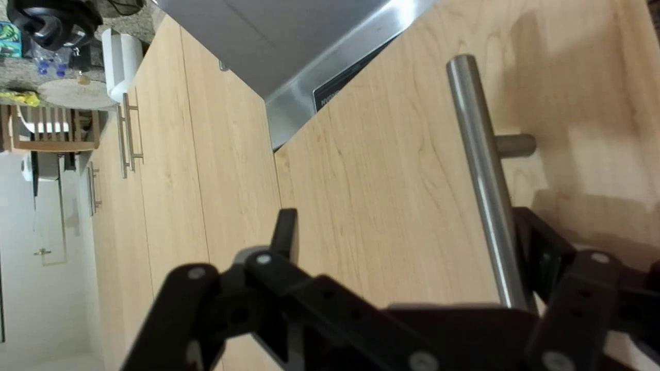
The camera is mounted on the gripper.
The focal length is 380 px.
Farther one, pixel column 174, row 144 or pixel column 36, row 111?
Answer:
pixel column 36, row 111
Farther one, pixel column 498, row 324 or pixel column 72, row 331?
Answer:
pixel column 72, row 331
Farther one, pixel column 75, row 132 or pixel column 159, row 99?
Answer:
pixel column 75, row 132
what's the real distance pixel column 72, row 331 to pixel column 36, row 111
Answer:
9.1 feet
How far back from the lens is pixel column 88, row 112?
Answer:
9.6 feet
